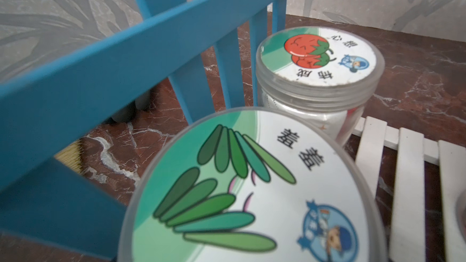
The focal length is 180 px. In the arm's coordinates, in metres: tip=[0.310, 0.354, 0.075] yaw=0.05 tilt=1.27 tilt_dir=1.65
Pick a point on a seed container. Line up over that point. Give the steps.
Seed container: at (248, 204)
Where the gripper would land: (251, 218)
Gap right in the picture ≈ 0.003 m
Gap up in the picture ≈ -0.009 m (as if seen from straight overhead; perspective puts the point's pixel above the landing spot)
Picture right, in the arm's axes = (cos(yaw), sin(yaw)) = (cos(0.05), sin(0.05)) = (0.999, 0.050)
Picture up, in the arm's axes = (-sin(yaw), cos(yaw)) = (-0.050, 0.999)
Move = gap right × picture right + gap up × picture up = 0.003 × (0.999, 0.050) + (-0.009) × (-0.050, 0.999) = (0.003, -0.009) m
New position = tip + move = (0.310, 0.354) + (0.003, -0.009) = (0.313, 0.345) m
Length of the move = √(0.003² + (-0.009)²) = 0.009 m
Already lined up (within 0.02 m)? 0.009 < 0.02, so yes
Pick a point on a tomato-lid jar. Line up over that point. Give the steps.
Tomato-lid jar: at (319, 57)
Where the gripper would land: (251, 218)
Gap right in the picture ≈ 0.049 m
Gap up in the picture ≈ 0.080 m
Picture right, in the arm's axes = (cos(yaw), sin(yaw)) = (cos(0.05), sin(0.05)) = (0.999, 0.050)
Picture up, in the arm's axes = (-sin(yaw), cos(yaw)) = (-0.050, 0.999)
Move = gap right × picture right + gap up × picture up = 0.049 × (0.999, 0.050) + 0.080 × (-0.050, 0.999) = (0.045, 0.082) m
New position = tip + move = (0.310, 0.354) + (0.045, 0.082) = (0.355, 0.436) m
Length of the move = √(0.045² + 0.082²) = 0.094 m
Already lined up (within 0.02 m)? 0.094 ≥ 0.02, so no
